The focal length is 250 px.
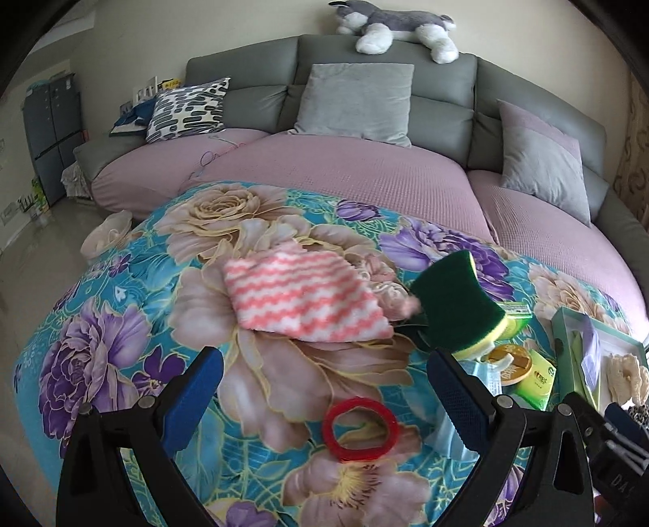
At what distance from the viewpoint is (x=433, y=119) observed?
70.3 cm

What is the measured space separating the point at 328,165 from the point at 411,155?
27.6 centimetres

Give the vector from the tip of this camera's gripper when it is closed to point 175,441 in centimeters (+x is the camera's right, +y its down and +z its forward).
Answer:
(-4.8, 1.9, -7.3)

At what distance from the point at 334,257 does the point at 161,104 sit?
1.224 metres

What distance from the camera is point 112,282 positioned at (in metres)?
0.250

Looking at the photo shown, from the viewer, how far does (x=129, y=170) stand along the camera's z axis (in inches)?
26.62

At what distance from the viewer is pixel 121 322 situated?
0.217 metres

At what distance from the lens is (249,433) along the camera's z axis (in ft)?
0.538

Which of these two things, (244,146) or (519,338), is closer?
(519,338)

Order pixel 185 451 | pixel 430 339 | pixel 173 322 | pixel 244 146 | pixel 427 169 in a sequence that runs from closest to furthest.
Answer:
pixel 185 451 → pixel 430 339 → pixel 173 322 → pixel 427 169 → pixel 244 146

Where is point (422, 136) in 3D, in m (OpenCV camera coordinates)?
(0.352, -0.508, 0.735)

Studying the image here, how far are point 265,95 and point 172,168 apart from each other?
22.70 inches

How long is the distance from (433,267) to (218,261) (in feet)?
0.801

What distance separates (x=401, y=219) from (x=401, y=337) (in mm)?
219

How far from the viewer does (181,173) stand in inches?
23.84

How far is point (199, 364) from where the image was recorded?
8.9 cm

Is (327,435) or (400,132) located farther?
(400,132)

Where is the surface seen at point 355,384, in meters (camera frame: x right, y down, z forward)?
(0.027, 0.089, 0.195)

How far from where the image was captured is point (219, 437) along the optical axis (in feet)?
0.514

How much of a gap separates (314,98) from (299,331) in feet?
2.724

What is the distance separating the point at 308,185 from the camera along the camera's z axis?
0.455 meters

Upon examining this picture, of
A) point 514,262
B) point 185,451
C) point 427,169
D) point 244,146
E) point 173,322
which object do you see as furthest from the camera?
point 244,146

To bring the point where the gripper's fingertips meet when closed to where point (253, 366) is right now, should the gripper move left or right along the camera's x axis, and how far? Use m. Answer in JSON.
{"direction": "left", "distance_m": 0.062}

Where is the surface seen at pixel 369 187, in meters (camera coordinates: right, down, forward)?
(0.090, -0.180, 0.458)

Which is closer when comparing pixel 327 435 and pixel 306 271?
pixel 327 435

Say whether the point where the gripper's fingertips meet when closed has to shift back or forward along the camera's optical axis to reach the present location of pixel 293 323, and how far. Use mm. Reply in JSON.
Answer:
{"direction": "forward", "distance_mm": 88}

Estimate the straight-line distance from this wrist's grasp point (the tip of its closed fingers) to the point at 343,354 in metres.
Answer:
0.091
